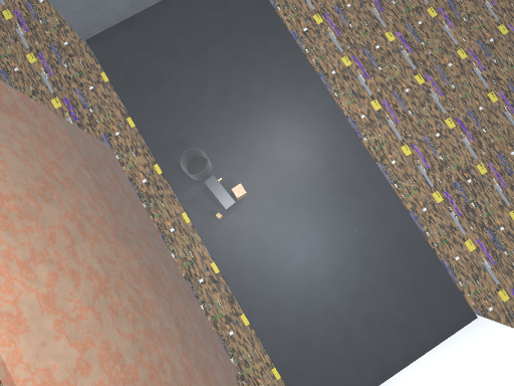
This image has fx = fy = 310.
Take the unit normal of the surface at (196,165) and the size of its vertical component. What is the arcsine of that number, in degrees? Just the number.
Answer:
89
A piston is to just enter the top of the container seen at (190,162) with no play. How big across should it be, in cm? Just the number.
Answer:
9.0
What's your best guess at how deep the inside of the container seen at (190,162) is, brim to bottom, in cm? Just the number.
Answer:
11.0
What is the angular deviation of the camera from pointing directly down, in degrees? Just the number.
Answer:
7
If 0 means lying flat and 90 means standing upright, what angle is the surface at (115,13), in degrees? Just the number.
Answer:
90
